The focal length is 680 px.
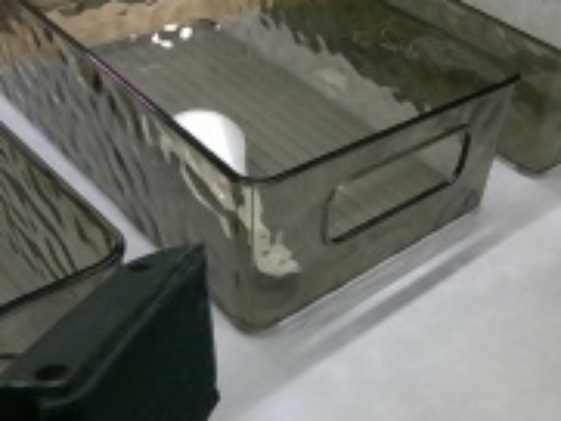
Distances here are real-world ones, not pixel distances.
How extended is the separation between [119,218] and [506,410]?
0.626 feet

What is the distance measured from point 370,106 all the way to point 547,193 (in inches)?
4.40

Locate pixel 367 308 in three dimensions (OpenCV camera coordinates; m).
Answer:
(0.037, 0.042, 0.284)

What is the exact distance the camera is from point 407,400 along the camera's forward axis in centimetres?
24.6

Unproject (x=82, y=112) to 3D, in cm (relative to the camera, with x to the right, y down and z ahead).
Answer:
(-8.4, -4.2, 31.6)

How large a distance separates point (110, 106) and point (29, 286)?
0.254 ft

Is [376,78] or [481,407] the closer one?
[481,407]

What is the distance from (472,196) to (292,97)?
0.139 metres

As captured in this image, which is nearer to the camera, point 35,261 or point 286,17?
point 35,261

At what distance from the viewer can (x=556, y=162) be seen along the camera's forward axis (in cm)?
36.8

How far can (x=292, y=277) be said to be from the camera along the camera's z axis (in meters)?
0.262

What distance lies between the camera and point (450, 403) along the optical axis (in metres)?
0.245

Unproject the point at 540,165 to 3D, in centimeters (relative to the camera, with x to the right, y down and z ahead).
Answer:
(14.6, -2.6, 35.9)

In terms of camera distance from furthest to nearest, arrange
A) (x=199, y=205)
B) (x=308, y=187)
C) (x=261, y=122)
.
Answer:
1. (x=261, y=122)
2. (x=199, y=205)
3. (x=308, y=187)

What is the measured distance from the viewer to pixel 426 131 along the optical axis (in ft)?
0.865

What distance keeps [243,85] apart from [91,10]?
0.342 ft

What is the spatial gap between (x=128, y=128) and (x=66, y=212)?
66mm

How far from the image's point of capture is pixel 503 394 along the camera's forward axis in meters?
0.248

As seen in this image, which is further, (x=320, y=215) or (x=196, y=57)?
(x=196, y=57)

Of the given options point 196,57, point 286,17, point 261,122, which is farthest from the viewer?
point 196,57

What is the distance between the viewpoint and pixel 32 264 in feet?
0.937

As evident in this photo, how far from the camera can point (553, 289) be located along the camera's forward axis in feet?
0.963

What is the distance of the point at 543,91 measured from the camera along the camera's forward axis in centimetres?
33.4
